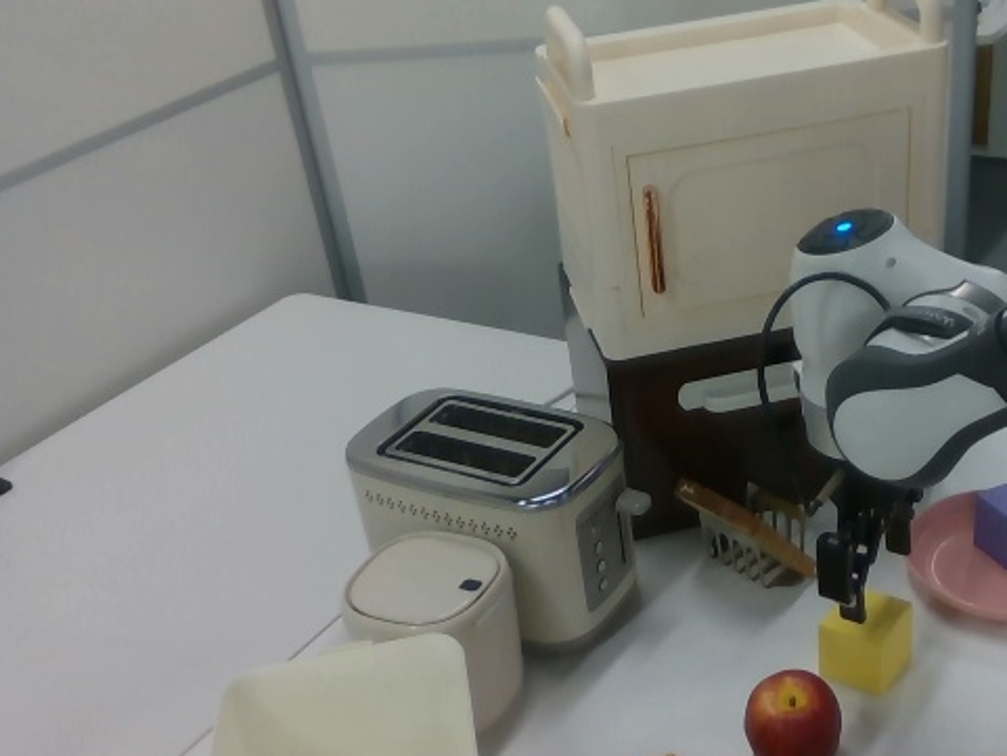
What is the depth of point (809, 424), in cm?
97.7
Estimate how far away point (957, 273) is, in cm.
86.7
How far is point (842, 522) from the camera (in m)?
1.02
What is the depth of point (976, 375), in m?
0.76
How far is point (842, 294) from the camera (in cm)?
87.9
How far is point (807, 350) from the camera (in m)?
0.93
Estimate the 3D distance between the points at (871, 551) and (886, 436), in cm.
24.3
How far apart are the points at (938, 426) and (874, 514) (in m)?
0.25
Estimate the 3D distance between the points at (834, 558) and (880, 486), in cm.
6.7
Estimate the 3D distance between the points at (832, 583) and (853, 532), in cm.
5.2
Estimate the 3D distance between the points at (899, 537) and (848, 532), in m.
0.12
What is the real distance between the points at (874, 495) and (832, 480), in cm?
3.4
